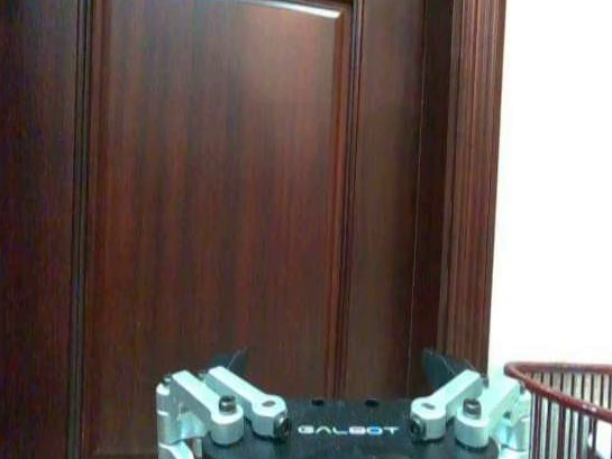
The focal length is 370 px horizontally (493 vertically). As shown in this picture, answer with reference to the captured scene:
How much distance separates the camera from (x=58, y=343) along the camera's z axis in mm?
569

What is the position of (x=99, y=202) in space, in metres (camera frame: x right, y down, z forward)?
(-0.317, -0.031, 0.573)

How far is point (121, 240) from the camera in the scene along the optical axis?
1.900ft

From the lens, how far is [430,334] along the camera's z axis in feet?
1.876

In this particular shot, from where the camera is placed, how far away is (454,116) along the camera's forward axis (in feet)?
1.782

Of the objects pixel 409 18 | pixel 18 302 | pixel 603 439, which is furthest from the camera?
pixel 409 18

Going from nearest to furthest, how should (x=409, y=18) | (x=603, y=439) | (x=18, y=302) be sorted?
(x=603, y=439) < (x=18, y=302) < (x=409, y=18)

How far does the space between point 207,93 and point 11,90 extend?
27.3 centimetres

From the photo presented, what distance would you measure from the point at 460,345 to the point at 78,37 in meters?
0.666

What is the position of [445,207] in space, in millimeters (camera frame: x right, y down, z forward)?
(210, -25, 547)

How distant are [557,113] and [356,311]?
0.397m

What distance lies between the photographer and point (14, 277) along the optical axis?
0.554 metres

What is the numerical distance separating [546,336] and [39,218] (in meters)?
0.790

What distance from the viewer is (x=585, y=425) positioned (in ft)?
1.728

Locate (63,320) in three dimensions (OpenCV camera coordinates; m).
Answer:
(-0.371, 0.104, 0.568)

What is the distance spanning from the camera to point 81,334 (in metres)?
0.574

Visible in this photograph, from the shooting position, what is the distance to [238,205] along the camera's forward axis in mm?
602

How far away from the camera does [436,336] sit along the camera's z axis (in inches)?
21.78

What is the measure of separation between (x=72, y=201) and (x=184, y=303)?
20.2cm

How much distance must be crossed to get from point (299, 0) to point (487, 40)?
298 mm

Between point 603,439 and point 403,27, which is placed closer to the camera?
point 603,439
